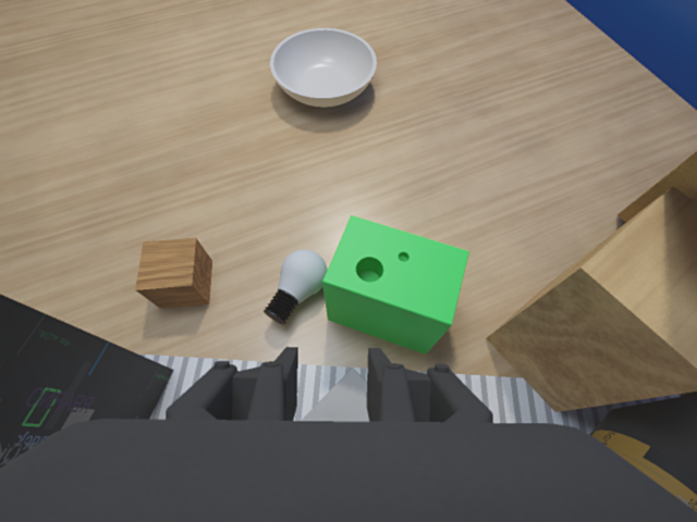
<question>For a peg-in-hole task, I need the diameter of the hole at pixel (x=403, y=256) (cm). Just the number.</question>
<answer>0.6</answer>
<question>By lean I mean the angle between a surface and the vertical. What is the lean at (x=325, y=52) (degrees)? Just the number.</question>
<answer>43</answer>
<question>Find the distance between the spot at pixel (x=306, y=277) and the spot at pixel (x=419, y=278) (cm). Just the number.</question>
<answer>7.6</answer>
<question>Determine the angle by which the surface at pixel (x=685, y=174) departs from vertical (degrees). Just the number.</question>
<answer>39</answer>
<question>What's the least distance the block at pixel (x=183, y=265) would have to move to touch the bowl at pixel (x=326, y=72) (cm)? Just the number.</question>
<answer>15.3</answer>
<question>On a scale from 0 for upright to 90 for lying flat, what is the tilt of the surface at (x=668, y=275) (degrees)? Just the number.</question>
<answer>90</answer>
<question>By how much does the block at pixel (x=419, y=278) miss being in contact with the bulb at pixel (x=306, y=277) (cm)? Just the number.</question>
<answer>0.9</answer>
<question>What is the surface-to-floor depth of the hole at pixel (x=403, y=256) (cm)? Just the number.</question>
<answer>0.5</answer>
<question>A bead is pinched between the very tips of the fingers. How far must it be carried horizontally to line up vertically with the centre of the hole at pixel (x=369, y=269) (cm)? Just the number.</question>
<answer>6.2</answer>
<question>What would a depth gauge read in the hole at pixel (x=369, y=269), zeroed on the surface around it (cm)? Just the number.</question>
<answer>1.8</answer>
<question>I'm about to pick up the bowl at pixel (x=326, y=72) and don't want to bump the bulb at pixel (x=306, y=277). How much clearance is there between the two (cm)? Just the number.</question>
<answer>13.9</answer>
